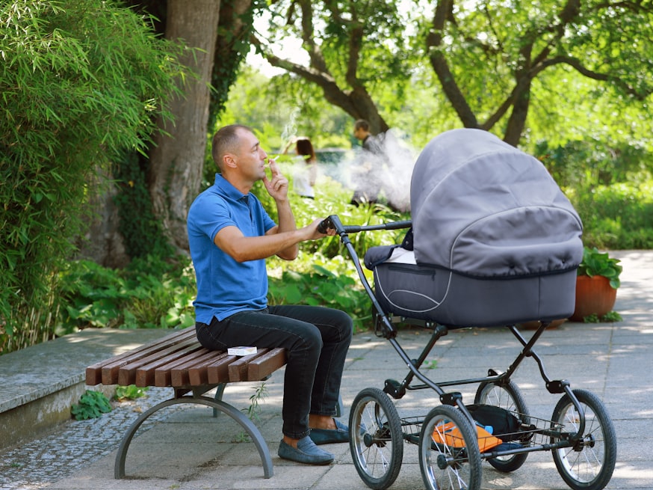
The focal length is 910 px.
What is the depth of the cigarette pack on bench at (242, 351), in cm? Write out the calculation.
Endpoints: (227, 351), (257, 351)
Actual span ≈ 14.8 cm
Apparent span = 257 − 227 = 30 px
Depth = focal length × actual span ÷ apparent span = 910 × 14.8 ÷ 30 = 448.9 cm
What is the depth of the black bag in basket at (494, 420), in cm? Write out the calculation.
Endpoints: (468, 405), (519, 438)
Actual span ≈ 26.8 cm
Apparent span = √((519 − 468)² + (438 − 405)²) = 61 px
Depth = focal length × actual span ÷ apparent span = 910 × 26.8 ÷ 61 = 399.8 cm
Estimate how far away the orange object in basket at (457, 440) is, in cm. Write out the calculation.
Endpoints: (433, 430), (502, 443)
Actual span ≈ 28.6 cm
Apparent span = √((502 − 433)² + (443 − 430)²) = 70 px
Depth = focal length × actual span ÷ apparent span = 910 × 28.6 ÷ 70 = 371.8 cm
